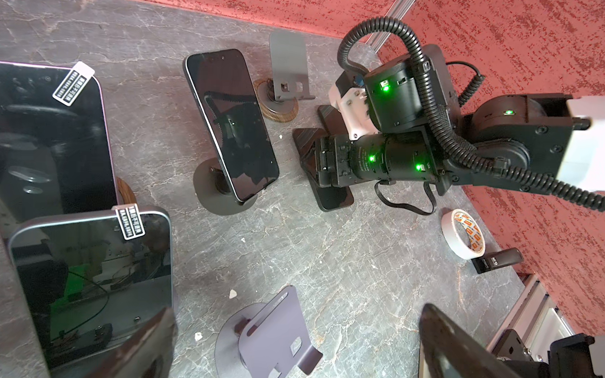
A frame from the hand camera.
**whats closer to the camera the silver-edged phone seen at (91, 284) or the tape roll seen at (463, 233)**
silver-edged phone

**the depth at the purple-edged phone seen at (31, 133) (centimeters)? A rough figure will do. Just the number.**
16

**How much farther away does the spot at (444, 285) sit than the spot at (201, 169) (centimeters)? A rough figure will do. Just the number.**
12

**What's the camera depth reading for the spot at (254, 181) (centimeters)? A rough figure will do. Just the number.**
28

